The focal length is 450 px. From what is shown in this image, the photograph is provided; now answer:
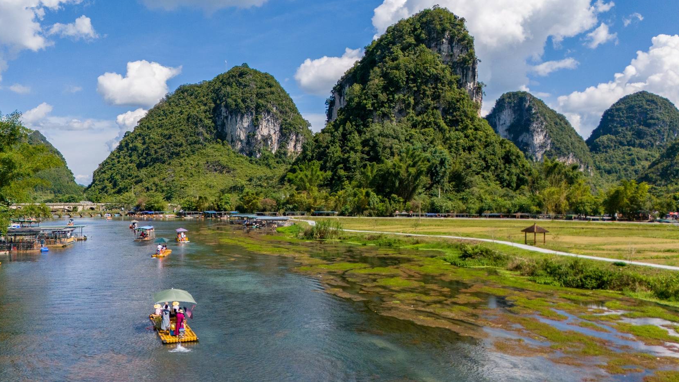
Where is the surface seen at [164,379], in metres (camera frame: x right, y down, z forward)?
(-6.39, 6.91, 16.49)

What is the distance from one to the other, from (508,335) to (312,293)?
13694 mm

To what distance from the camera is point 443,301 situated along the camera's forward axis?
28218 millimetres

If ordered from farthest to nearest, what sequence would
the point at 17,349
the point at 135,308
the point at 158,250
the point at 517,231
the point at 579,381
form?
the point at 517,231
the point at 158,250
the point at 135,308
the point at 17,349
the point at 579,381

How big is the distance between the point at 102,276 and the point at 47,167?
28685 millimetres

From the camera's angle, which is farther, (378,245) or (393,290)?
(378,245)

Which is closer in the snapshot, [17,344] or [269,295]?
[17,344]

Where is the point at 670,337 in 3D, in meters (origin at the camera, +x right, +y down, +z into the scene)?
(14.84, 6.57, 20.54)

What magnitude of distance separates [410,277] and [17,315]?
2607 cm

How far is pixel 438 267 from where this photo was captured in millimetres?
40922

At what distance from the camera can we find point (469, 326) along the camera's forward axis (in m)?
22.8

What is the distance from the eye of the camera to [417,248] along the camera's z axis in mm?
54679

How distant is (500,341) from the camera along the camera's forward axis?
67.5 feet

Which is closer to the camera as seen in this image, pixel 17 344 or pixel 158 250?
pixel 17 344

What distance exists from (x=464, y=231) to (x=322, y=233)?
826 inches

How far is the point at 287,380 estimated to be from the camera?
1658cm

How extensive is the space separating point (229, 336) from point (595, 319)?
1875cm

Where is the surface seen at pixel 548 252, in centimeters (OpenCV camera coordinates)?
(1849, 544, 4042)

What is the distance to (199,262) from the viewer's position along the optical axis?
45.9 metres

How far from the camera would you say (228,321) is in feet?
78.6

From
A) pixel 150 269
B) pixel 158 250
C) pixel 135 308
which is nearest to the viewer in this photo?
pixel 135 308

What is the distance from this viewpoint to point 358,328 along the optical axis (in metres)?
22.7

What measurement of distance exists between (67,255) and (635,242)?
63.0 metres
